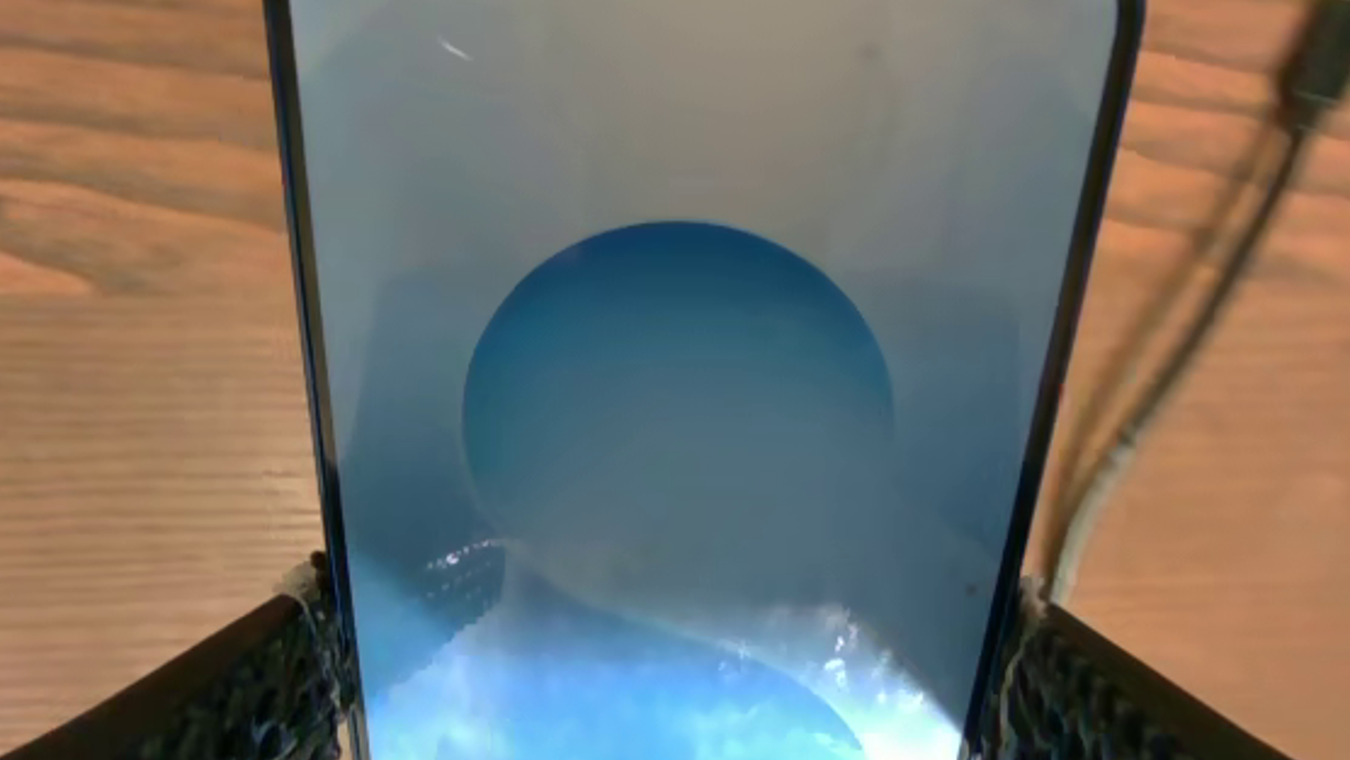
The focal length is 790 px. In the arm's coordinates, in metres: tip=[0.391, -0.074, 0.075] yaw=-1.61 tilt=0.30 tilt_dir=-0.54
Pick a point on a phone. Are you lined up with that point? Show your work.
Phone: at (700, 151)
Spot straight below the gripper: (668, 634)
Gap right in the image: about 0.002 m
Gap up in the image: about 0.056 m
Image right, in the arm's axes = (cos(yaw), sin(yaw)) = (cos(-1.61), sin(-1.61)) = (-0.039, -0.999)
Image up, in the arm's axes = (-sin(yaw), cos(yaw)) = (0.999, -0.039)
Move = gap right * image right + gap up * image up = 0.002 * (-0.039, -0.999) + 0.056 * (0.999, -0.039) = (0.056, -0.004) m
Target = tip + move = (0.391, -0.074) + (0.056, -0.004) = (0.447, -0.078) m
Distance to move = sqrt(0.056^2 + (-0.004)^2) = 0.056 m
Lined up (within 0.02 m)? 0.056 >= 0.02, so no
